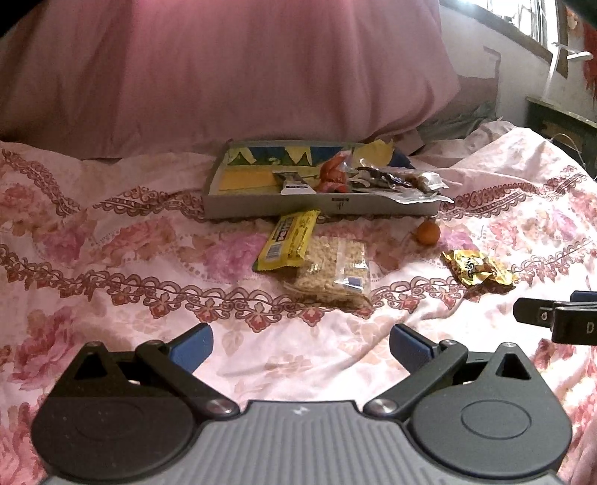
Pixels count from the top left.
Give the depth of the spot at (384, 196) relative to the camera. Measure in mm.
368 millimetres
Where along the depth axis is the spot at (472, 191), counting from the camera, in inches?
16.8 inches
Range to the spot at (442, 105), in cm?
56.1 centimetres
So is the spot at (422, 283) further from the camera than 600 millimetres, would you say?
No
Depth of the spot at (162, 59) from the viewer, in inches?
19.2 inches
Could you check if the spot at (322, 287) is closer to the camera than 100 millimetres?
No
